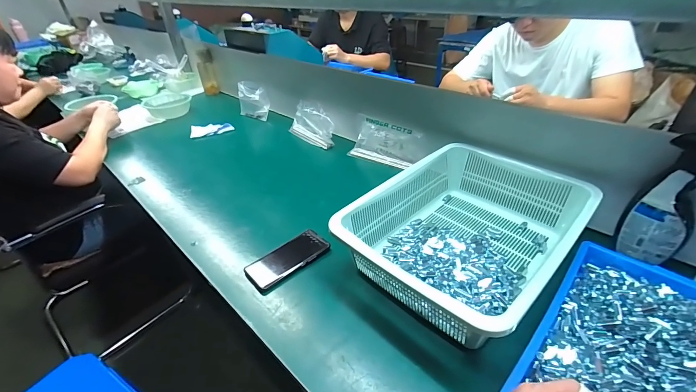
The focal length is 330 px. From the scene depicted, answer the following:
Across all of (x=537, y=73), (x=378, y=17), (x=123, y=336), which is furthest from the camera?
(x=378, y=17)

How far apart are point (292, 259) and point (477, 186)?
18.09 inches

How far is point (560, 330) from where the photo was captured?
1.567 feet

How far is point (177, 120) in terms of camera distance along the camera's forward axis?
135.7cm

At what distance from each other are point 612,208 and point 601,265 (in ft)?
0.40

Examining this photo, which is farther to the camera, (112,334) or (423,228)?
(112,334)

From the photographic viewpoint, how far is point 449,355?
0.49m

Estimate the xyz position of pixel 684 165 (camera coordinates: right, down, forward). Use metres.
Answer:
(0.530, -0.048, 0.517)

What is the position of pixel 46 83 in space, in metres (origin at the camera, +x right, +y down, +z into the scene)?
(-1.490, -0.557, 1.619)

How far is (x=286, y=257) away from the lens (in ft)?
2.15

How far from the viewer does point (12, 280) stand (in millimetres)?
1567

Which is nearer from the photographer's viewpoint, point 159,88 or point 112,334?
point 112,334

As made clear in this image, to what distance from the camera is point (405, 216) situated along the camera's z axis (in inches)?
28.34

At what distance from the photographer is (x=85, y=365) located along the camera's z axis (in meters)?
0.78

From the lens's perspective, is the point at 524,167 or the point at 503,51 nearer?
the point at 524,167

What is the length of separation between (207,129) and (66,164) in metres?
0.42

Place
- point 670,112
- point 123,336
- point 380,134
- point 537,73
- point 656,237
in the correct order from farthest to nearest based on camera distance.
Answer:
1. point 670,112
2. point 123,336
3. point 537,73
4. point 380,134
5. point 656,237

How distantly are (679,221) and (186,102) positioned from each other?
60.50 inches

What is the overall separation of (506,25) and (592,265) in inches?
37.70

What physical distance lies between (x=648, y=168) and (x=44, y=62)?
2.94 meters

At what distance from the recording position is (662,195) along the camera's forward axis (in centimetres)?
54.3

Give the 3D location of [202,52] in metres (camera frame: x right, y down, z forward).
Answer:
(-0.663, -0.653, 1.497)

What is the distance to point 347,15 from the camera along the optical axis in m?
1.66
